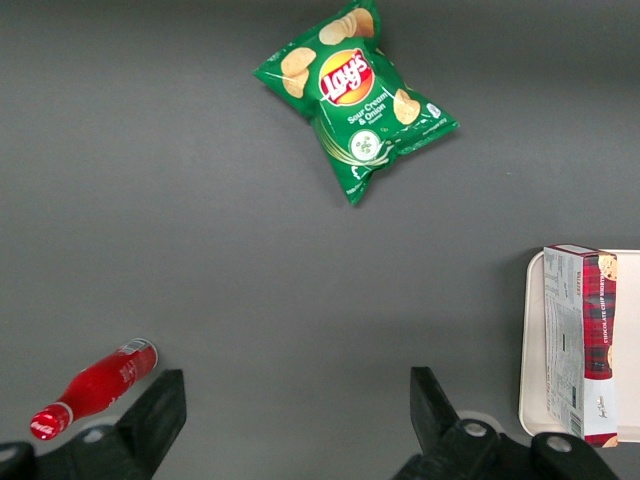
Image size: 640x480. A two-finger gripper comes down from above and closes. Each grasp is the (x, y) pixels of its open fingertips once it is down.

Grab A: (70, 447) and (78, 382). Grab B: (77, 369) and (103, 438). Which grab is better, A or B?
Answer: A

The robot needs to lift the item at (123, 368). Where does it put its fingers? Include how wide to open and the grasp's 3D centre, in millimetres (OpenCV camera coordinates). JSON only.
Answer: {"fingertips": [[63, 382], [75, 440]], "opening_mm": 61, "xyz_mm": [-257, 169, 392]}

